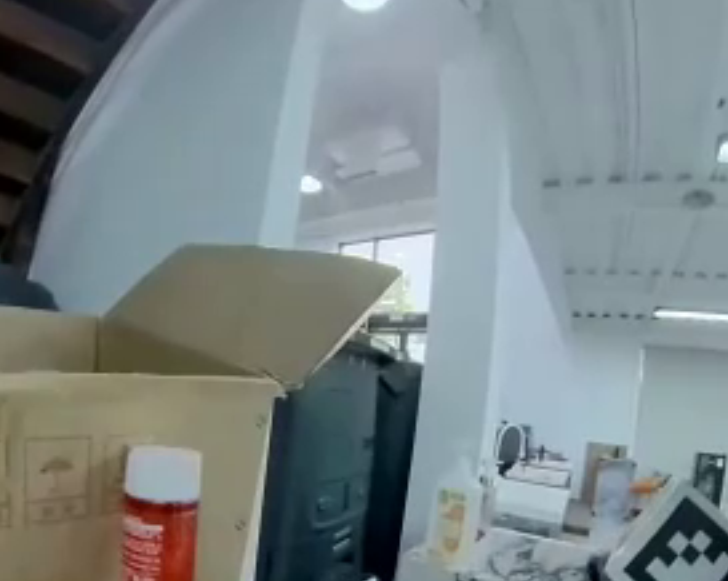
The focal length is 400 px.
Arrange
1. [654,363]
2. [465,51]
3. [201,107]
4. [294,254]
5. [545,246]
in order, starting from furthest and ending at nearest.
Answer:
[654,363]
[545,246]
[465,51]
[201,107]
[294,254]

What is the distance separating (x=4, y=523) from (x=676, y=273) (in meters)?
5.324

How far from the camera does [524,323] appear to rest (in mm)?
5647

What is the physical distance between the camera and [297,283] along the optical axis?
23.74 inches

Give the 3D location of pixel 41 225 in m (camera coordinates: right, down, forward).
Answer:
(-1.723, -0.455, 1.844)

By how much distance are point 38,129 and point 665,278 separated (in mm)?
5437

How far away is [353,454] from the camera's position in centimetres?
113.8

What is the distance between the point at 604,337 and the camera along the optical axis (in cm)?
558.0

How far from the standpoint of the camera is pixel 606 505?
14.922 feet

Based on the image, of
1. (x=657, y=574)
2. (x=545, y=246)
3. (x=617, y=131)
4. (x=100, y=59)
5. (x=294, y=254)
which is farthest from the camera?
(x=545, y=246)

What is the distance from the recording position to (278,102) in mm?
862

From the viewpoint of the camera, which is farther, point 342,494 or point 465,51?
point 465,51

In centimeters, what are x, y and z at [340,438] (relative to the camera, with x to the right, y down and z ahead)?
(-6.3, 41.7, 108.5)

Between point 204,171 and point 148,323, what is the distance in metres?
0.465

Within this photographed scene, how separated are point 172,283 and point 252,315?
28.0 cm

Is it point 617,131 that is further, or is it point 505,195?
point 617,131

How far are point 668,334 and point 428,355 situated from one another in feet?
18.050

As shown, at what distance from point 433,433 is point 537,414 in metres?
4.892

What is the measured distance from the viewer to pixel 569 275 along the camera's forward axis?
184.58 inches

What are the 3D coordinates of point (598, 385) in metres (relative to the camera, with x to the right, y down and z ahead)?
(3.446, 1.219, 5.438)

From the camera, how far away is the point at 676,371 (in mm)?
5016

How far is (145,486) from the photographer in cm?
23.3

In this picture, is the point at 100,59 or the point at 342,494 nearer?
the point at 342,494
